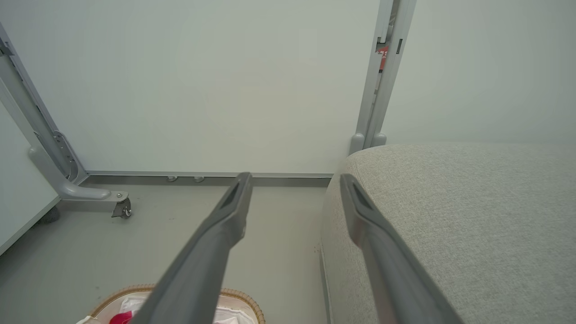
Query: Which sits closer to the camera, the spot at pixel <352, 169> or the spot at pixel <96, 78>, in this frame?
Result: The spot at pixel <352, 169>
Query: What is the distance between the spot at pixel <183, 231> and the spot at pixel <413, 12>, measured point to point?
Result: Roughly 81.1 cm
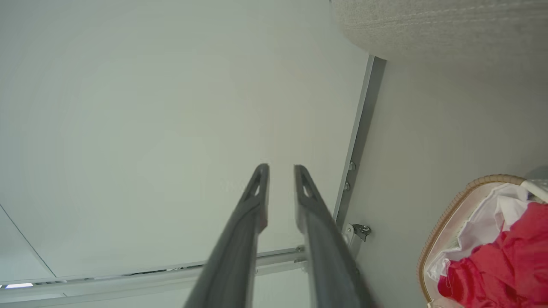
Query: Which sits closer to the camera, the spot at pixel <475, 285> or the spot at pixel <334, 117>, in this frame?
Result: The spot at pixel <475, 285>
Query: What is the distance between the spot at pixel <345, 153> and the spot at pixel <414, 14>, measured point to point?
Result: Roughly 58.6 cm
